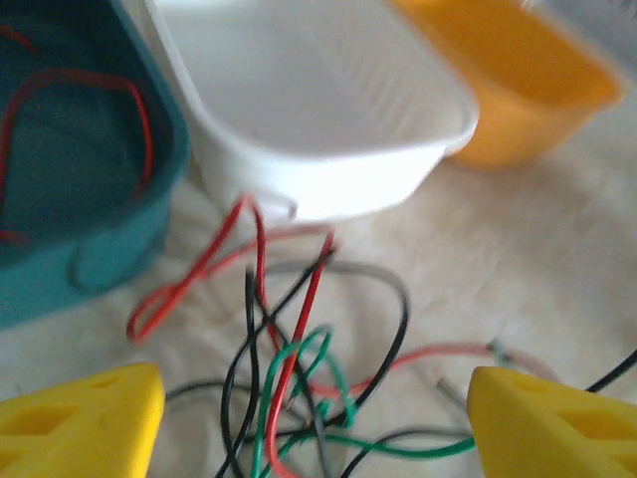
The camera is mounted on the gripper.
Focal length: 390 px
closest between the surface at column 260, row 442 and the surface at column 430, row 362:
surface at column 260, row 442
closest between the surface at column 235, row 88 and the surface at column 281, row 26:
surface at column 235, row 88
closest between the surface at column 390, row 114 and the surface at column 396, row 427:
surface at column 396, row 427
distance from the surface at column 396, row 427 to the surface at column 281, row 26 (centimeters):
32.6
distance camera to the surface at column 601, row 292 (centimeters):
25.6
